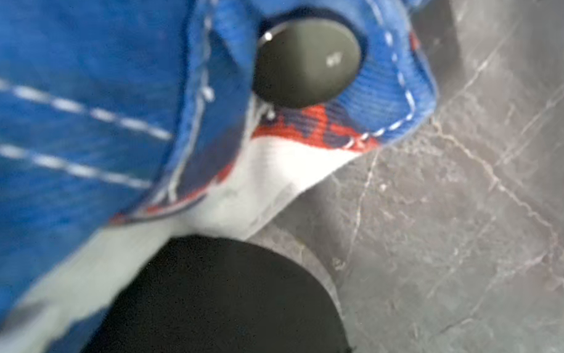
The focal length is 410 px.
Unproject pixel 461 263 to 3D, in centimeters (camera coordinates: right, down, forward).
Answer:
(4.6, 2.1, 10.3)

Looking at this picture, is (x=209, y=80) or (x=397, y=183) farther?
(x=397, y=183)

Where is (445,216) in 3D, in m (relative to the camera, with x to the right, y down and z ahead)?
(0.040, 0.009, 0.097)

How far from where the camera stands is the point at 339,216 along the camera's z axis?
9.5cm

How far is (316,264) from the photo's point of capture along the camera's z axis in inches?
3.94

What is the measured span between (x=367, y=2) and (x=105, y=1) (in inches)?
1.41

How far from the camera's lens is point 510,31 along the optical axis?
3.13 inches

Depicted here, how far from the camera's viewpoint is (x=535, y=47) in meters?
0.08

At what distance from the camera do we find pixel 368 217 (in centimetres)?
9.6

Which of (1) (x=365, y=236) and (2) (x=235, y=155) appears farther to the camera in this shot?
(1) (x=365, y=236)

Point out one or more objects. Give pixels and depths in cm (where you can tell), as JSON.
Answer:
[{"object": "dark button", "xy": [307, 62], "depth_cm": 6.7}, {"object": "belt", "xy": [219, 328]}]

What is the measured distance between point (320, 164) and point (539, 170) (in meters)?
0.05

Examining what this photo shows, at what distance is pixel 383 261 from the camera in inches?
3.98

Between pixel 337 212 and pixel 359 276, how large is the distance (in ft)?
0.06

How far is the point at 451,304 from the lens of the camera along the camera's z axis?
108mm

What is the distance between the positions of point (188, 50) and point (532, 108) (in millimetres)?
74

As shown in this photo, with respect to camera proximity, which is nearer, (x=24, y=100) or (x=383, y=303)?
(x=24, y=100)

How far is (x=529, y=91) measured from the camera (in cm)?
8.5
